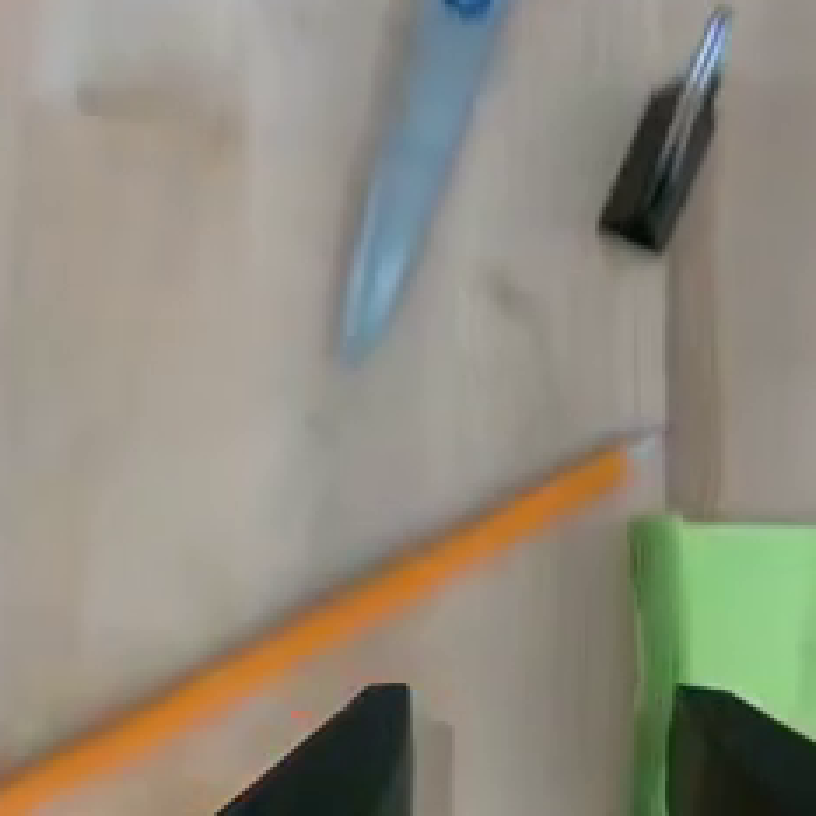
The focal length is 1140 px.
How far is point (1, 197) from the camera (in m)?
0.225
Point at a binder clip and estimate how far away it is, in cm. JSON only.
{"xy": [674, 138], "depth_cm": 22.2}
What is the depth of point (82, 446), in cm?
22.4
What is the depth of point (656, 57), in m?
0.243
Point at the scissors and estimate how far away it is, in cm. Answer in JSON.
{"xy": [446, 47], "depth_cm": 23.2}
